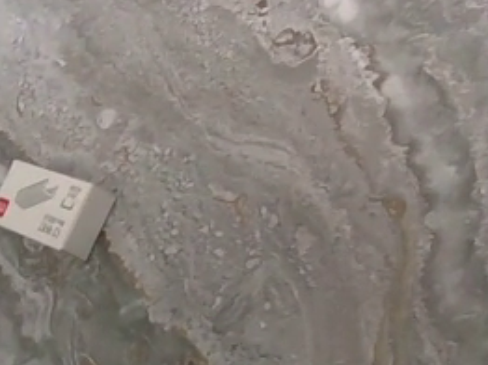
- Check whether the width of the small white staple box is under 6 centimeters.
- Yes.
- i need the depth for the small white staple box
(in centimeters)
- That's 30.1 centimeters.
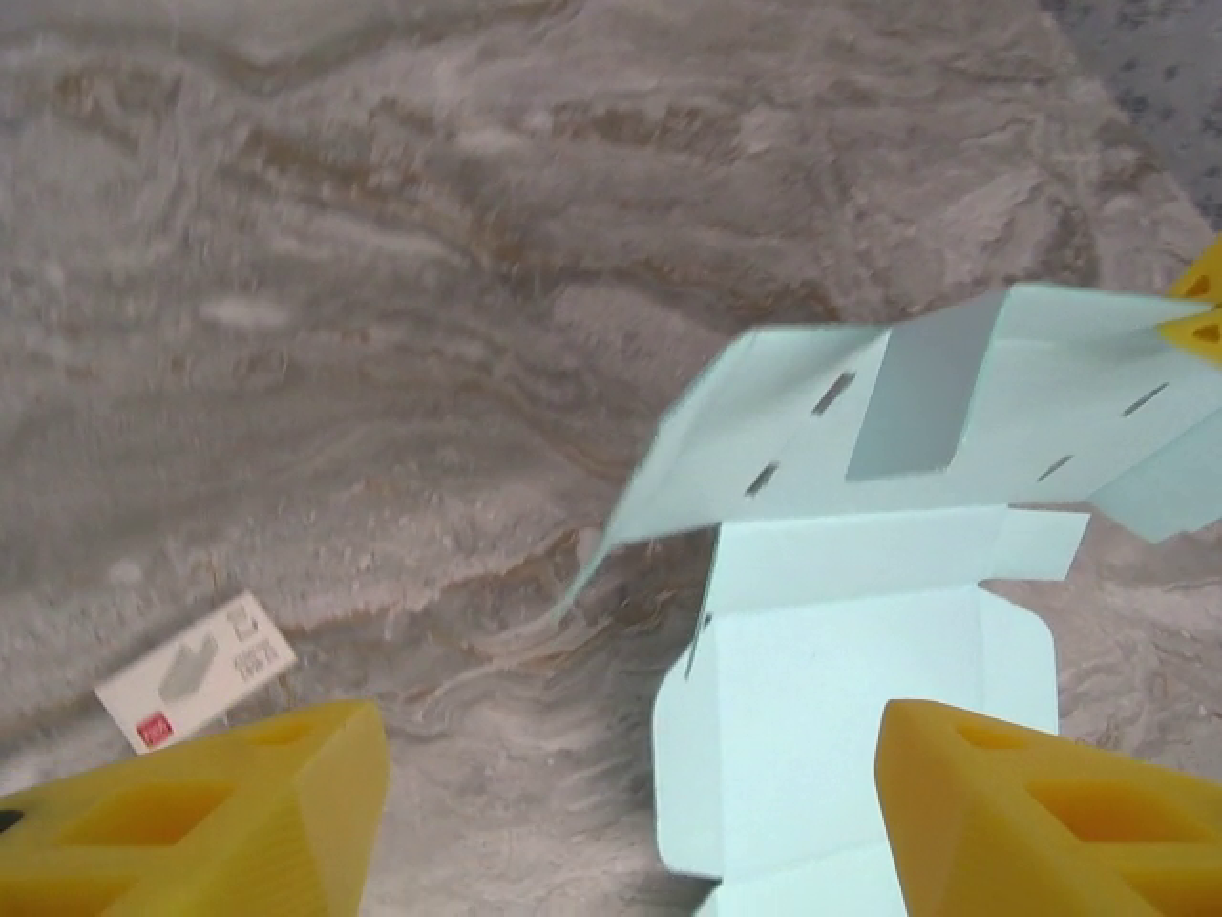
- Check whether the width of the small white tag is under 5 centimeters.
- Yes.
- i need the depth for the small white tag
(in centimeters)
- That's 25.3 centimeters.
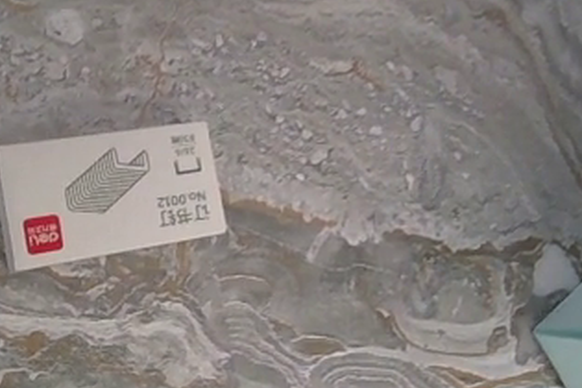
- i need the depth for the small white staple box
(in centimeters)
- That's 18.1 centimeters.
